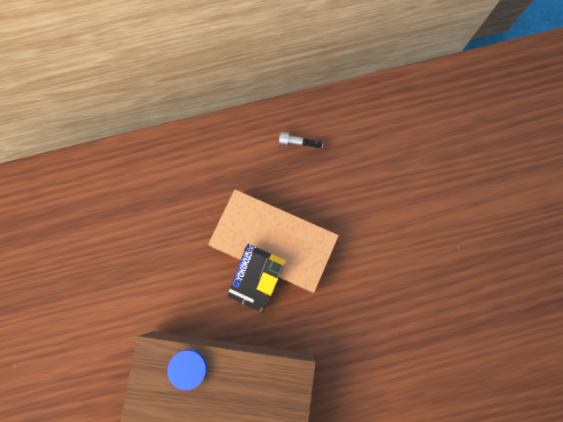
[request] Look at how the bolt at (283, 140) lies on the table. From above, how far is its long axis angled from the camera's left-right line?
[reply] 9°
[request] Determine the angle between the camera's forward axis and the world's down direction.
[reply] 11°
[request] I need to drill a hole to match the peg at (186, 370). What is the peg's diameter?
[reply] 3.9 cm
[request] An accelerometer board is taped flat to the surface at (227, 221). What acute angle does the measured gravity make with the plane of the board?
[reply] 90°
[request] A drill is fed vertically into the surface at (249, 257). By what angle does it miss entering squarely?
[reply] 38°
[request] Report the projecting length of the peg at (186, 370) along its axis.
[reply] 1.0 cm
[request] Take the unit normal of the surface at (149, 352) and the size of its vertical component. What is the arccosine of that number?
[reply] 0°
